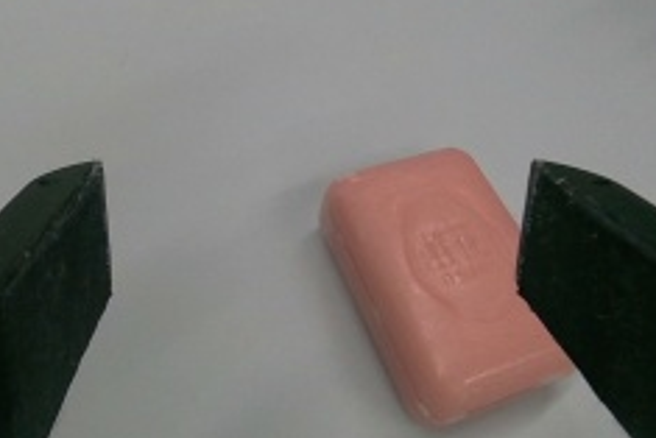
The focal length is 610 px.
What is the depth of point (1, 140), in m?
0.223
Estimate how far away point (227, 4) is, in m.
0.277
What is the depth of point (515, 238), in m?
0.184
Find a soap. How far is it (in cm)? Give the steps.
Pixel: (439, 277)
Edges: (388, 162), (495, 405)
Apparent span = √((495 − 388)² + (405 − 162)²) = 266 px
Actual span ≈ 7.6 cm
Distance from the camera = focal length × actual span ÷ apparent span = 610 × 7.6 ÷ 266 = 17.4 cm
